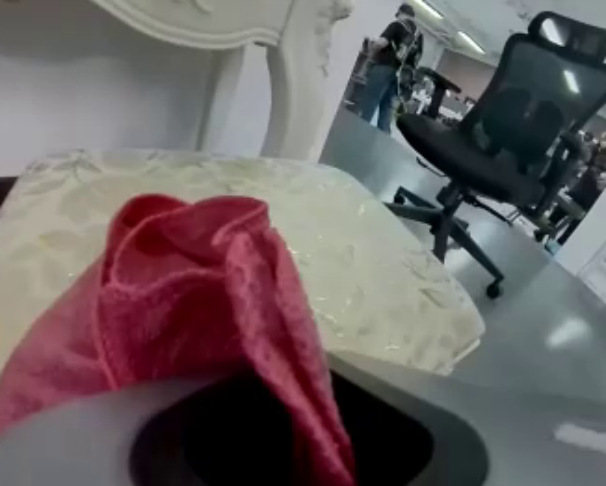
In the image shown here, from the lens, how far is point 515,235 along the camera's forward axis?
1.81 m

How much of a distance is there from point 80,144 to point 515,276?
186.1 cm

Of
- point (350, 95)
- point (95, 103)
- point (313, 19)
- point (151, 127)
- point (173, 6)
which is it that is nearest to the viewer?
point (173, 6)

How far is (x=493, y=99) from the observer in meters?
1.00

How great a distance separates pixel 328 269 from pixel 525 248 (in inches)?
83.39

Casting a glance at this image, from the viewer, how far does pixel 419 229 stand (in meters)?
1.25

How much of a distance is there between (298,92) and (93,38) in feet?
1.78

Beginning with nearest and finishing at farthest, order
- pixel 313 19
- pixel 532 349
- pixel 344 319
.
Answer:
pixel 344 319 < pixel 313 19 < pixel 532 349

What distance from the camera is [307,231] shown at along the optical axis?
20.2cm

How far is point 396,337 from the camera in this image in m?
0.16

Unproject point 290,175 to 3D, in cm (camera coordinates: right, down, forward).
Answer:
(-1.2, -6.5, 26.6)

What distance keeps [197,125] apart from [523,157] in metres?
1.24

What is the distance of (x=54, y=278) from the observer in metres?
0.11

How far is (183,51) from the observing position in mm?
563

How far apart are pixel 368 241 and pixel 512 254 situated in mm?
1747

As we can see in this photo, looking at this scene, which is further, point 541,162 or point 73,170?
point 541,162

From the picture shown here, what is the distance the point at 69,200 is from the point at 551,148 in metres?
1.36

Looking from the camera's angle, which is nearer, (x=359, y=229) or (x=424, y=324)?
(x=424, y=324)

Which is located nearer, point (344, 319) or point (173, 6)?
point (344, 319)

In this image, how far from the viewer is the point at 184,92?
2.094ft

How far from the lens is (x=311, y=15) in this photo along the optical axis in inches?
11.16

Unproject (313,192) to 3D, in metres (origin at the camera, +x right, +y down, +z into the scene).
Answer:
(0.009, -0.046, 0.252)

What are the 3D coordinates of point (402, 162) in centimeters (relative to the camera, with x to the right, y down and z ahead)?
(82.5, -65.0, 217.1)
